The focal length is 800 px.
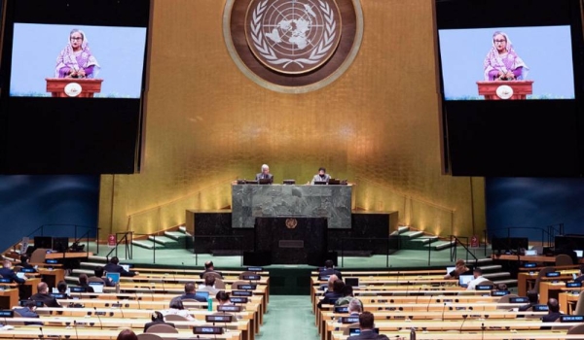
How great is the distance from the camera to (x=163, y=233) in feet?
71.2

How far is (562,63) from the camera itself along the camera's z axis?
1777 cm

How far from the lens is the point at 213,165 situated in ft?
73.6

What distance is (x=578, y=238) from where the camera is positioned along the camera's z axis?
17.9 m

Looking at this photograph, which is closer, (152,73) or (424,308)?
(424,308)

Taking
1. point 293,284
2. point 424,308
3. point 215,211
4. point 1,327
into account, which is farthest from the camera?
point 215,211

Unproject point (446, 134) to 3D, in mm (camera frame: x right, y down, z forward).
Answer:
(3522, -811, 18172)

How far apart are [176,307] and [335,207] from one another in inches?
382

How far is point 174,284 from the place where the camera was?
1403cm

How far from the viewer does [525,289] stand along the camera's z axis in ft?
51.1

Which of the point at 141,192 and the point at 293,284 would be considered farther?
the point at 141,192

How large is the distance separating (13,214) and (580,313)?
1486 centimetres

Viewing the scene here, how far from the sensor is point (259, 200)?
19.3 m

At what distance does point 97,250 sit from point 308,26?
28.0 feet

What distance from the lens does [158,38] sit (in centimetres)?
2181

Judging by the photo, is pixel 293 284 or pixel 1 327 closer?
pixel 1 327

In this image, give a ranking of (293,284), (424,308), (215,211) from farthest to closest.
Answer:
(215,211) > (293,284) > (424,308)

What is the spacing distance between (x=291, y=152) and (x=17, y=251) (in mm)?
7845

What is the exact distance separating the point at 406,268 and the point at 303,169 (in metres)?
6.27

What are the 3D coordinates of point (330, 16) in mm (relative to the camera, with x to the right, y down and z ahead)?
(1086, -4358, 22484)

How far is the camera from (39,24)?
1847 cm

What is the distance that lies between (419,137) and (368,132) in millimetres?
1420

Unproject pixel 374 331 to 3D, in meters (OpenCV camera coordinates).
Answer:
(0.77, 1.51, 7.44)
